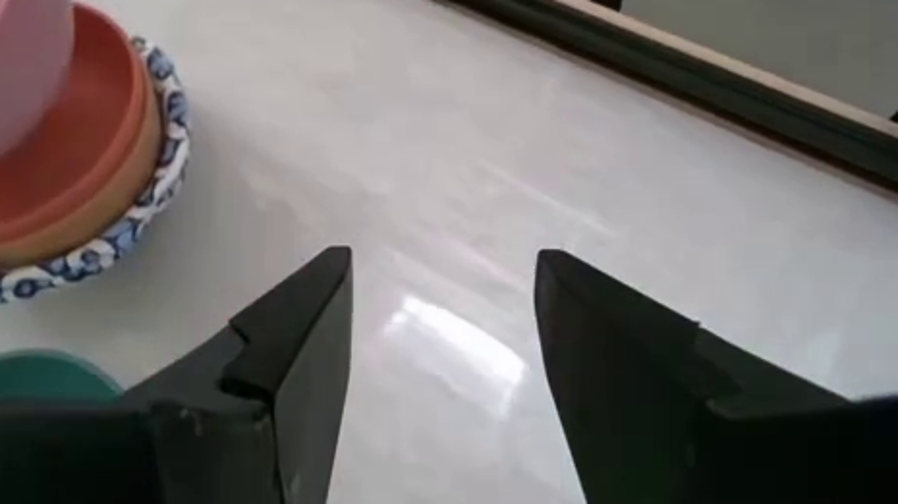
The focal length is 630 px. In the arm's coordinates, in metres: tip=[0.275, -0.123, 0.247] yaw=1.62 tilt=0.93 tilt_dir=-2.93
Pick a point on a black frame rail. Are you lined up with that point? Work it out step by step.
Black frame rail: pixel (869, 153)
Going straight down, the gripper lands at: (506, 458)
Gap right in the picture ≈ 0.218 m
Gap up in the picture ≈ 0.149 m
Picture right, in the arm's axes = (cos(yaw), sin(yaw)) = (cos(1.62), sin(1.62)) = (-0.049, 0.999)
Picture up, in the arm's axes = (-sin(yaw), cos(yaw)) = (-0.999, -0.049)
Move = gap right × picture right + gap up × picture up = 0.218 × (-0.049, 0.999) + 0.149 × (-0.999, -0.049) = (-0.160, 0.210) m
Target = tip + move = (0.275, -0.123) + (-0.160, 0.210) = (0.115, 0.087) m
Distance to move = √((-0.160)² + 0.210²) = 0.264 m
Lined up (within 0.02 m)? 0.264 ≥ 0.02, so no
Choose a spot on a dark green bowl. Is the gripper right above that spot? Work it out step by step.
Dark green bowl: pixel (29, 375)
Going straight down, the gripper lands at: (506, 458)
Gap right in the picture ≈ -0.237 m
Gap up in the picture ≈ 0.037 m
Picture right, in the arm's axes = (cos(yaw), sin(yaw)) = (cos(1.62), sin(1.62)) = (-0.049, 0.999)
Picture up, in the arm's axes = (-sin(yaw), cos(yaw)) = (-0.999, -0.049)
Move = gap right × picture right + gap up × picture up = -0.237 × (-0.049, 0.999) + 0.037 × (-0.999, -0.049) = (-0.025, -0.239) m
Target = tip + move = (0.275, -0.123) + (-0.025, -0.239) = (0.250, -0.362) m
Distance to move = √((-0.025)² + (-0.239)²) = 0.240 m
Lined up (within 0.02 m)? 0.240 ≥ 0.02, so no
